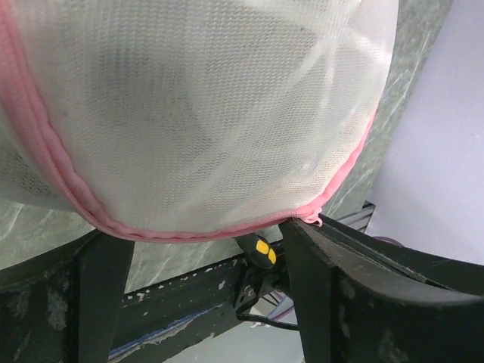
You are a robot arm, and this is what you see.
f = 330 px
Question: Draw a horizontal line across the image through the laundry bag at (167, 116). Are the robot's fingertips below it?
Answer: Yes.

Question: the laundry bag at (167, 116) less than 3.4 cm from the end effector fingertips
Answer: No.

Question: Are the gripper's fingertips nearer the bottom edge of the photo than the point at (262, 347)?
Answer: No.

